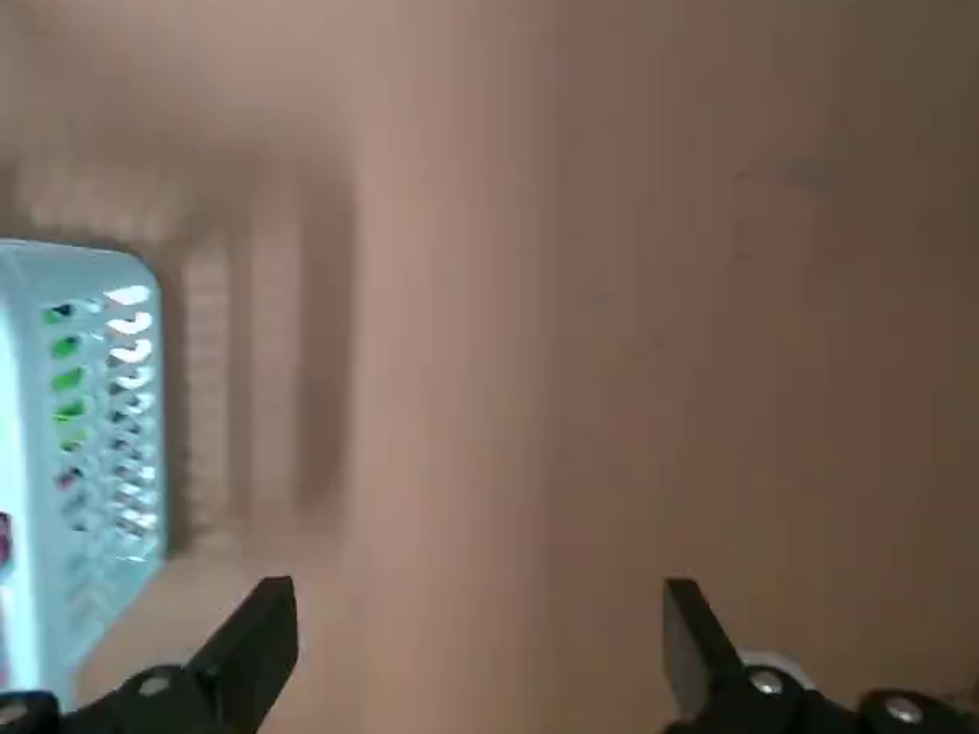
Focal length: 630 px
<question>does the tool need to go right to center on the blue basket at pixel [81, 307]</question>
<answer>No.</answer>
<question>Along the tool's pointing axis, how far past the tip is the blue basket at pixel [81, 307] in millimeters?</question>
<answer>About 204 mm, forward only.</answer>
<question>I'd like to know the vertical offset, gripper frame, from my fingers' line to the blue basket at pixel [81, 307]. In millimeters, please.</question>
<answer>65 mm up in the tool frame.</answer>
